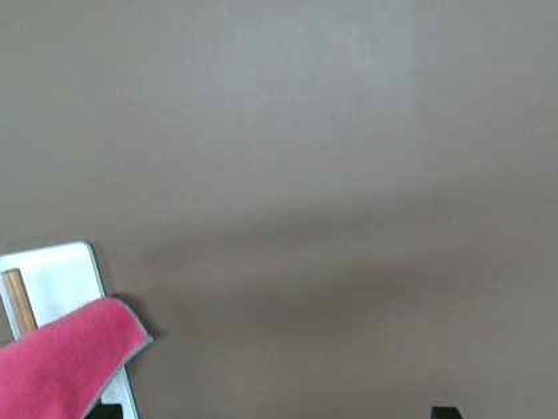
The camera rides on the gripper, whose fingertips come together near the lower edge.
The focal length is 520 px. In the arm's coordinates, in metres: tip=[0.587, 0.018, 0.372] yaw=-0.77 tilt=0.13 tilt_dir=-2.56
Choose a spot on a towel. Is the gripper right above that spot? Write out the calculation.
Towel: pixel (24, 394)
Where the gripper would land: (313, 203)
Gap right in the picture ≈ -0.248 m
Gap up in the picture ≈ -0.138 m
Picture right, in the arm's axes = (cos(yaw), sin(yaw)) = (cos(-0.77), sin(-0.77)) = (0.718, -0.696)
Picture up, in the arm's axes = (-sin(yaw), cos(yaw)) = (0.696, 0.718)
Move = gap right * picture right + gap up * picture up = -0.248 * (0.718, -0.696) + (-0.138) * (0.696, 0.718) = (-0.274, 0.074) m
Target = tip + move = (0.587, 0.018) + (-0.274, 0.074) = (0.313, 0.092) m
Length of the move = sqrt((-0.274)^2 + 0.074^2) = 0.284 m
Lined up (within 0.02 m)? 0.284 >= 0.02, so no
